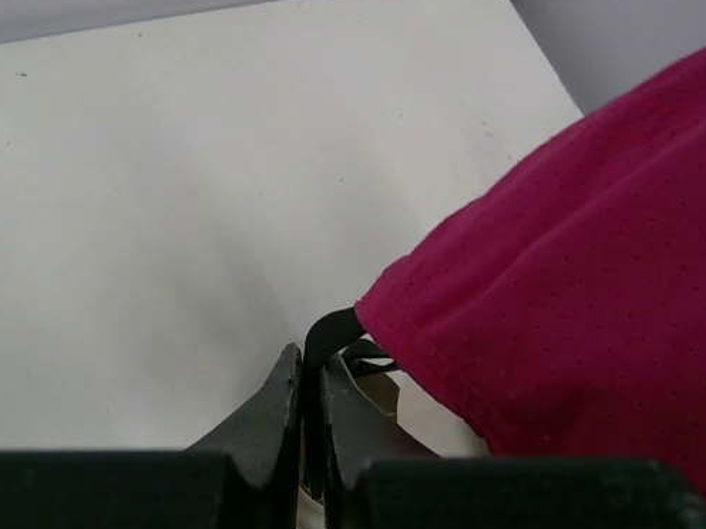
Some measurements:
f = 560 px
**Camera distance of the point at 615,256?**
4.3 inches

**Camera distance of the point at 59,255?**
16.8 inches

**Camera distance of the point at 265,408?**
3.8 inches

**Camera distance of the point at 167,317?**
17.5 inches

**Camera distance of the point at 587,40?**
31.9 inches

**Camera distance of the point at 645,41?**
29.8 inches

